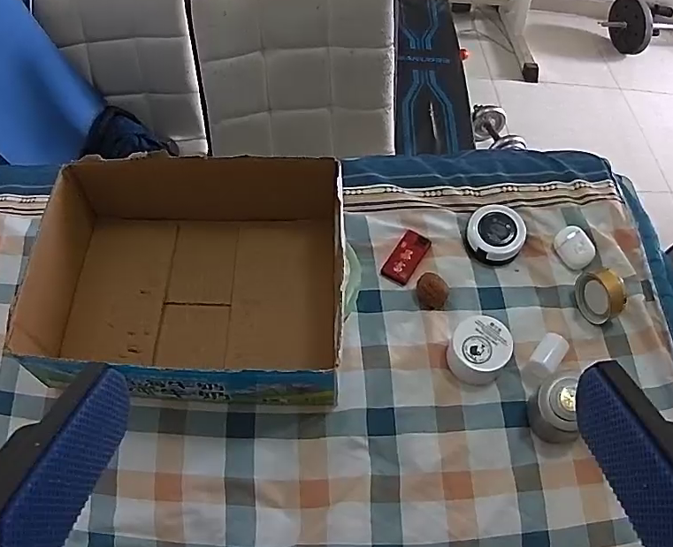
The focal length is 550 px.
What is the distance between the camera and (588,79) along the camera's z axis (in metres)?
1.932

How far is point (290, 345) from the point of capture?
1.853ft

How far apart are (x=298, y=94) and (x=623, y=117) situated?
4.783 ft

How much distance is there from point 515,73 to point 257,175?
67.09 inches

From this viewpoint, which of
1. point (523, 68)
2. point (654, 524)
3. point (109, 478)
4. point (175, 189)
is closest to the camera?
point (654, 524)

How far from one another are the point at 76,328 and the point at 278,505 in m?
0.298

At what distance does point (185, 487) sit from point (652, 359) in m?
0.511

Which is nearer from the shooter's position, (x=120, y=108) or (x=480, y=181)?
(x=480, y=181)

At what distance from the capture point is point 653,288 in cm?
57.2

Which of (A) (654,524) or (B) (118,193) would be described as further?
(B) (118,193)

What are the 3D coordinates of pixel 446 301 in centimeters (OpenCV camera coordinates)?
(12.1, 3.3, 59.4)

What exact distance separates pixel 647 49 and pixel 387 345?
234.7cm

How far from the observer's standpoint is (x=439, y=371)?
550mm

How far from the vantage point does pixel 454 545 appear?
45.1 centimetres

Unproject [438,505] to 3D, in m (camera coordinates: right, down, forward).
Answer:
(0.093, 0.221, 0.473)

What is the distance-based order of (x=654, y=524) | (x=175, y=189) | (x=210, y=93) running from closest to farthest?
(x=654, y=524) < (x=175, y=189) < (x=210, y=93)

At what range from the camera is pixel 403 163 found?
0.693 metres

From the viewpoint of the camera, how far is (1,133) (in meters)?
0.820

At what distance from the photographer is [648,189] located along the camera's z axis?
5.295ft

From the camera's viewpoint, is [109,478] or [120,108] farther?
[120,108]

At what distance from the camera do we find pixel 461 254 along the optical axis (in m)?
0.627

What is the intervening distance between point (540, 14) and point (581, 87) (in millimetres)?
566

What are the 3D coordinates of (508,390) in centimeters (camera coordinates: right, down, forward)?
(17.6, 12.4, 53.5)
